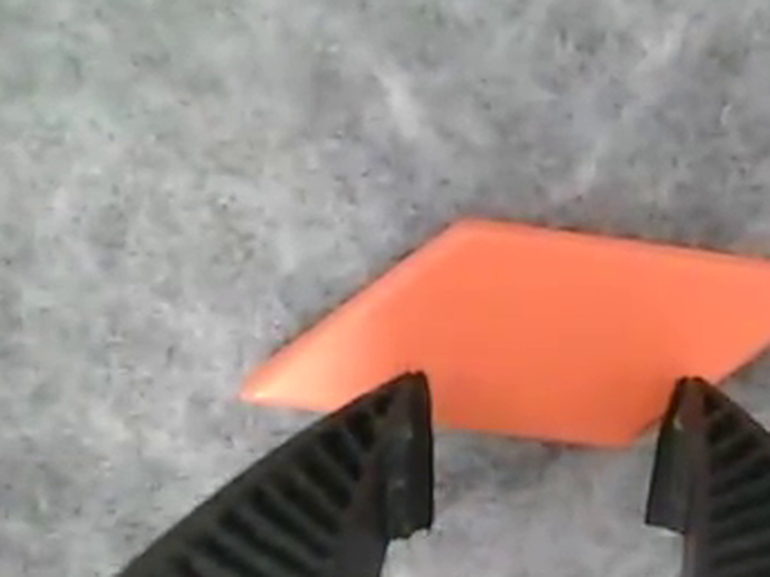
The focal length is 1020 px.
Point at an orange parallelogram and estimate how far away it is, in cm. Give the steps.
Location: (544, 322)
Edge pixels: (531, 437), (558, 230)
Apparent size = √((558 − 531)² + (437 − 230)²) = 209 px
Actual size ≈ 2.7 cm
Depth = focal length × actual size ÷ apparent size = 1020 × 2.7 ÷ 209 = 13.2 cm
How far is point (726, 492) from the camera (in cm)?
10.4
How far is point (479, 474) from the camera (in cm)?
13.5
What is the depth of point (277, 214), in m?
0.129
